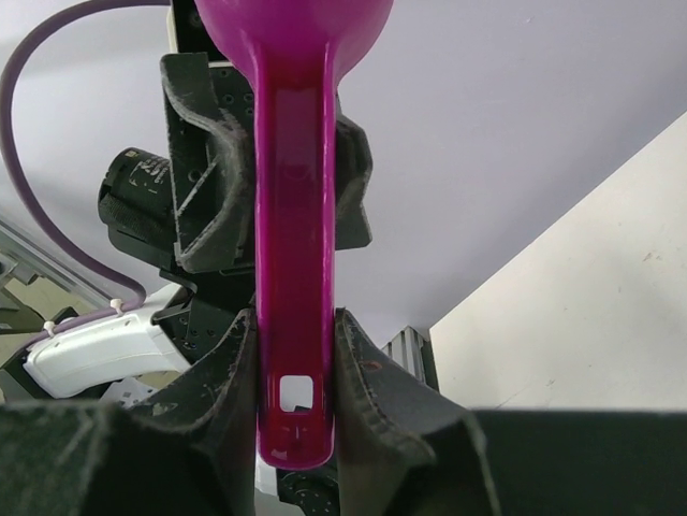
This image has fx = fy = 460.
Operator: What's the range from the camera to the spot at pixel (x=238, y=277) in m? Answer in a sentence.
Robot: In camera coordinates, the spot at pixel (x=238, y=277) has a depth of 0.309 m.
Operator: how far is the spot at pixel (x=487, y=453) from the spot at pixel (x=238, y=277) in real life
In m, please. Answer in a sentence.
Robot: The spot at pixel (x=238, y=277) and the spot at pixel (x=487, y=453) sit about 0.288 m from each other.
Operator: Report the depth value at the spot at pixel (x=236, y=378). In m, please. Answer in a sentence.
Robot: The scene depth at the spot at pixel (x=236, y=378) is 0.086 m.
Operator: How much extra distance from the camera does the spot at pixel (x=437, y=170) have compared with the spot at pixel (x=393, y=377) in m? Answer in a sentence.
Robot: The range offset of the spot at pixel (x=437, y=170) beyond the spot at pixel (x=393, y=377) is 0.541 m.
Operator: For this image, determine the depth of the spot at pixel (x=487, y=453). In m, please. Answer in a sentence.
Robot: The image puts the spot at pixel (x=487, y=453) at a depth of 0.033 m.
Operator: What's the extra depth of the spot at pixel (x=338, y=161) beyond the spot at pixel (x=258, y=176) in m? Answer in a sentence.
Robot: From the viewpoint, the spot at pixel (x=338, y=161) is farther than the spot at pixel (x=258, y=176) by approximately 0.021 m.
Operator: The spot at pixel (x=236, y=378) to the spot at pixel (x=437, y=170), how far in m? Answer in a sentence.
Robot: Going straight from the spot at pixel (x=236, y=378) to the spot at pixel (x=437, y=170) covers 0.579 m.
